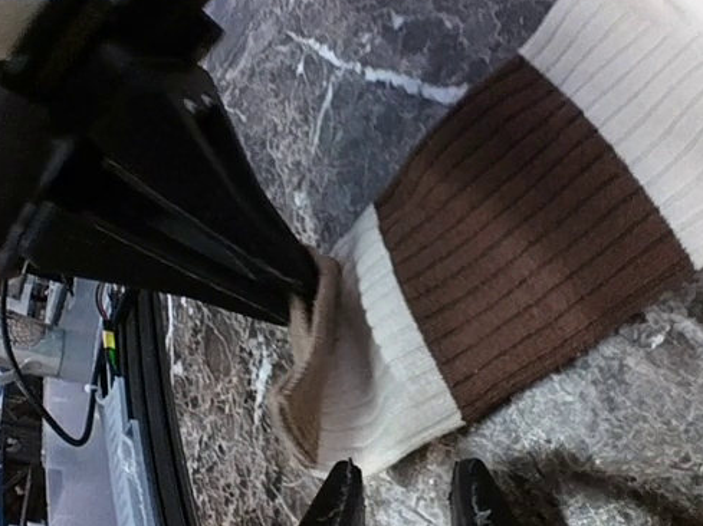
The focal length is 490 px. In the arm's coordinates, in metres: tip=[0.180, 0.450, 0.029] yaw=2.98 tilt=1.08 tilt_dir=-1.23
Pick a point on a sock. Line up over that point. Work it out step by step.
Sock: at (702, 72)
Going straight down, the gripper lands at: (465, 476)
Offset right in the picture ≈ 0.075 m
Offset up in the picture ≈ 0.075 m
Picture right, in the arm's axes = (cos(yaw), sin(yaw)) = (cos(2.98), sin(2.98)) = (-0.987, 0.161)
Picture up, in the arm's axes = (-sin(yaw), cos(yaw)) = (-0.161, -0.987)
Move = offset right * picture right + offset up * picture up = 0.075 * (-0.987, 0.161) + 0.075 * (-0.161, -0.987) = (-0.086, -0.062) m
Target = tip + move = (0.180, 0.450) + (-0.086, -0.062) = (0.094, 0.388) m
Length of the move = sqrt((-0.086)^2 + (-0.062)^2) = 0.106 m
Lined up before moving (within 0.02 m)? 0.106 >= 0.02, so no
